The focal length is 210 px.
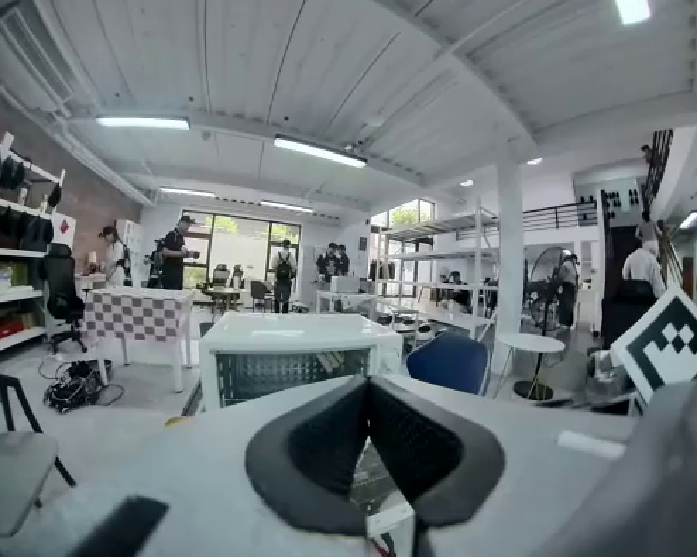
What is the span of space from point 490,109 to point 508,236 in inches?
57.99

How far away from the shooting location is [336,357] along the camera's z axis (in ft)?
1.903

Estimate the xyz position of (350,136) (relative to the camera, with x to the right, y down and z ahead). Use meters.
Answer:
(-0.001, -1.927, 2.547)

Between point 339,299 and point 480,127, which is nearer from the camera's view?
point 480,127

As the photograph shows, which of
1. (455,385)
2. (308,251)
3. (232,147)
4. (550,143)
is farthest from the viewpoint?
(308,251)

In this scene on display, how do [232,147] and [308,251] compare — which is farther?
[308,251]

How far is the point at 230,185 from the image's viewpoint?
12.366 ft

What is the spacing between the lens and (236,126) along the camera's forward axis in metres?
2.122

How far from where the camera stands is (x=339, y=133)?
249.9 cm

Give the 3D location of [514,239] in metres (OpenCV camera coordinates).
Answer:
(1.931, -0.455, 2.043)

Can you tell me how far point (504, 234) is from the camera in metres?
2.131

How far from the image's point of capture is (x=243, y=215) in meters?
4.802

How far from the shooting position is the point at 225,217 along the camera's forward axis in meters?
4.649

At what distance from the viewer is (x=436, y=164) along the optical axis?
2.964m

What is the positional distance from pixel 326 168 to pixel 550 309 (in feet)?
12.491

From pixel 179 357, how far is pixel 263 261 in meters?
3.716

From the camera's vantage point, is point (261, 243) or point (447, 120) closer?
point (447, 120)

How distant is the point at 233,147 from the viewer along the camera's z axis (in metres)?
2.835

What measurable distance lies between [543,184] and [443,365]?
8.039m

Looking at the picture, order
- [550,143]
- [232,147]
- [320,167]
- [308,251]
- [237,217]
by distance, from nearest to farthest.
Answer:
[550,143], [232,147], [320,167], [237,217], [308,251]

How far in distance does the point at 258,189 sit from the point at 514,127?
433.8 cm

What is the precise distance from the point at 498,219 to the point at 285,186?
13.060 feet

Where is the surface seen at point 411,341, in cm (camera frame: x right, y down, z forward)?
(85.6, 88.7, 280.1)
